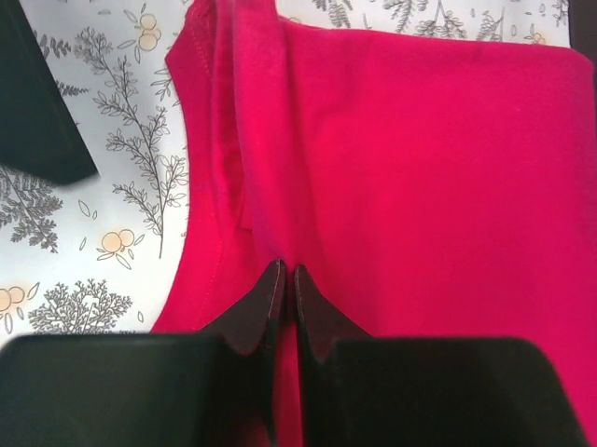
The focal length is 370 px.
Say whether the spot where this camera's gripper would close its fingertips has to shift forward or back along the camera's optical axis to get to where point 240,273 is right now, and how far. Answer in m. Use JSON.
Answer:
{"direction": "forward", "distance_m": 0.032}

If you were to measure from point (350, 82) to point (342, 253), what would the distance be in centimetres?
8.3

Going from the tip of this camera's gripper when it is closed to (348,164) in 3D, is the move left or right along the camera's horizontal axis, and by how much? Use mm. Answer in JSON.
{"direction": "right", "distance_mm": 29}

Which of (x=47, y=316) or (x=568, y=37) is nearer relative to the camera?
(x=47, y=316)

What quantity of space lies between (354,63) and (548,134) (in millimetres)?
105

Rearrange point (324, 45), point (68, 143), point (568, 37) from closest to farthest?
point (68, 143)
point (324, 45)
point (568, 37)

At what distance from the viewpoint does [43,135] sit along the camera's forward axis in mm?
107

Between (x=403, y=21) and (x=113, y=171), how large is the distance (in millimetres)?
179

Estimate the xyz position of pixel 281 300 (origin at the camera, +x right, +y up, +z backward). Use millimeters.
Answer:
(-3, -21, -106)

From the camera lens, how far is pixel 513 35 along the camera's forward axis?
0.214 metres

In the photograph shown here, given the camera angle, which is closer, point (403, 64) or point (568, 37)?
point (403, 64)

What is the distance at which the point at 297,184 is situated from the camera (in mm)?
162

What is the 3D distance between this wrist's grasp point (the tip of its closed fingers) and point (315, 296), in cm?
4.6

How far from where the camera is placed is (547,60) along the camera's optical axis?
18.3 cm

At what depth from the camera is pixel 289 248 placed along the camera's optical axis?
0.149 meters

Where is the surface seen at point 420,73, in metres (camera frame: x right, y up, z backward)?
(0.064, 0.076, -0.179)

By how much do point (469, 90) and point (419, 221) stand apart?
0.070 meters

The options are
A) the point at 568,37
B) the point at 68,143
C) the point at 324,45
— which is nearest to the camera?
the point at 68,143

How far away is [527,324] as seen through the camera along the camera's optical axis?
0.595ft

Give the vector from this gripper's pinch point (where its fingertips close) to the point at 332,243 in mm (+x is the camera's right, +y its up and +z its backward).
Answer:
(21, 10, -23)

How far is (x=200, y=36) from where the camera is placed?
0.183 meters

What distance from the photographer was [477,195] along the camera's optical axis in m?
0.180

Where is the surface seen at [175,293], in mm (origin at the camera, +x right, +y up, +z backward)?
(-59, -34, -187)

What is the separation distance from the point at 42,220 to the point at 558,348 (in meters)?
0.267

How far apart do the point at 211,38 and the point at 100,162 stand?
0.084m

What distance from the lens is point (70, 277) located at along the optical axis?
18.3 cm

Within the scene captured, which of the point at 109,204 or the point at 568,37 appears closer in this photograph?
the point at 109,204
